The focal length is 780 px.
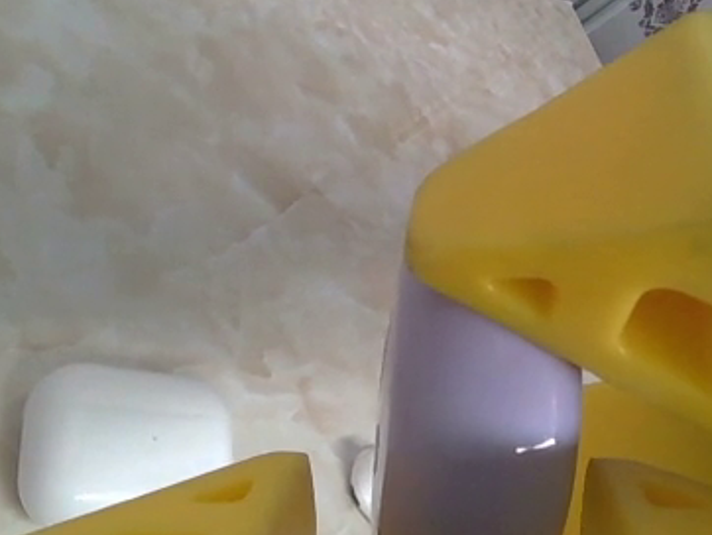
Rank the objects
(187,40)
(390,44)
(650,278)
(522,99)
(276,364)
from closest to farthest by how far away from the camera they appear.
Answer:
(650,278), (276,364), (187,40), (390,44), (522,99)

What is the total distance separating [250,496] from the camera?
0.272 ft

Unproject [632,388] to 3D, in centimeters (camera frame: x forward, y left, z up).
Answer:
(7.2, -2.6, -1.2)

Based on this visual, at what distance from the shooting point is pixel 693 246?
2.25 inches

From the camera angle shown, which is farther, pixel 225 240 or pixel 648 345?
pixel 225 240

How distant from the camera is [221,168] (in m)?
0.318

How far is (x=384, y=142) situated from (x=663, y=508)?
0.344m

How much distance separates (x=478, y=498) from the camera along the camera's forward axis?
0.076 metres

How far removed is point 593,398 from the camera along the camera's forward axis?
12.9 cm

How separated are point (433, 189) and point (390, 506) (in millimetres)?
33

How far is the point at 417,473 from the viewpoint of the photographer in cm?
7.8

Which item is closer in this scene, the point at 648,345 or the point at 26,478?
the point at 648,345

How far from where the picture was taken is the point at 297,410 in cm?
29.1

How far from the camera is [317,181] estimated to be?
1.170 ft

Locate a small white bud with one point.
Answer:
[360,476]

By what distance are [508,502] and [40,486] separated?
0.531ft

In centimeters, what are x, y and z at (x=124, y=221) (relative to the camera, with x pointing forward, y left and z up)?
(27.5, 7.9, 1.6)

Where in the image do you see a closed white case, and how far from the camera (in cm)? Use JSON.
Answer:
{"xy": [122, 435], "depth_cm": 21.9}

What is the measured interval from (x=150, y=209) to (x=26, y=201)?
43 mm
